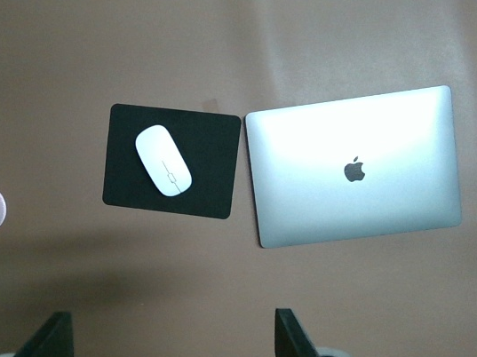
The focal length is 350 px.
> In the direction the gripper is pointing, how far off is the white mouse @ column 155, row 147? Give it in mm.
364 millimeters
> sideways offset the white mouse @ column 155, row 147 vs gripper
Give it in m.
0.053 meters to the left
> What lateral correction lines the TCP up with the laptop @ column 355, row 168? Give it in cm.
24.8 centimeters to the right
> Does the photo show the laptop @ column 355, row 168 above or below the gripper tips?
above
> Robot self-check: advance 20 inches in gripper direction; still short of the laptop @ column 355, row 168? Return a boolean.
false
